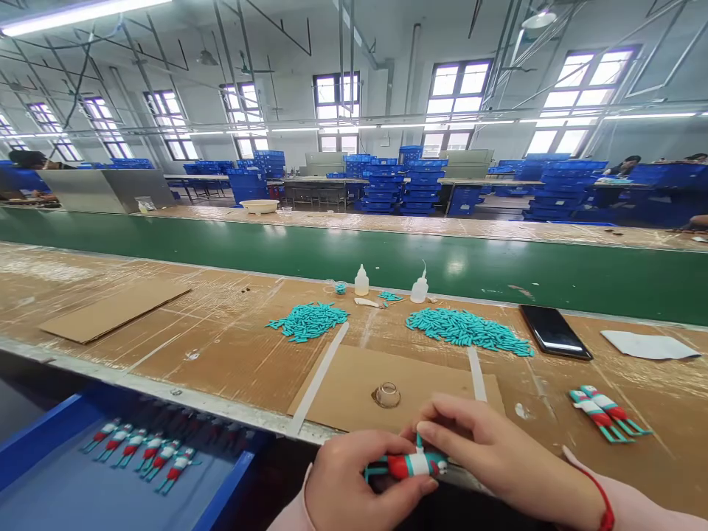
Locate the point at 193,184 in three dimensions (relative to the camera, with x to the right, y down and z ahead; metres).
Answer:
(-4.719, -3.155, 6.773)

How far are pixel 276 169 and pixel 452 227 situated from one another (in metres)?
4.690

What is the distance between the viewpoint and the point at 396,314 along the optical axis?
0.534 m

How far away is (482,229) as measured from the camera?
1.240 m

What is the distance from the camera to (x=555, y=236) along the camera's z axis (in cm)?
110.2

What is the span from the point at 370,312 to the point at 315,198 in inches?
188.49

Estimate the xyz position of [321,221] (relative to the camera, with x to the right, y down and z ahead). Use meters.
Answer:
(-0.198, -0.346, 1.392)

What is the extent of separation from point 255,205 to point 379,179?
2740 mm

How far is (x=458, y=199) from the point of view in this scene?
4.171 m

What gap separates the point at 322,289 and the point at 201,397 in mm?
364

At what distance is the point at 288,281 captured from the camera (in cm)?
68.2

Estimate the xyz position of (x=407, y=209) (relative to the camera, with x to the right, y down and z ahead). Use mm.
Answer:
(867, -1205, 3821)

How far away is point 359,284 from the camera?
592mm

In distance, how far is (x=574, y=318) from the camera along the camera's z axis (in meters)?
0.530

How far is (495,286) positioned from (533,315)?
0.152 m

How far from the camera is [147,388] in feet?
1.212

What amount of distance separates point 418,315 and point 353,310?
5.90 inches

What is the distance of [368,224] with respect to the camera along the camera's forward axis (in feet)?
4.446
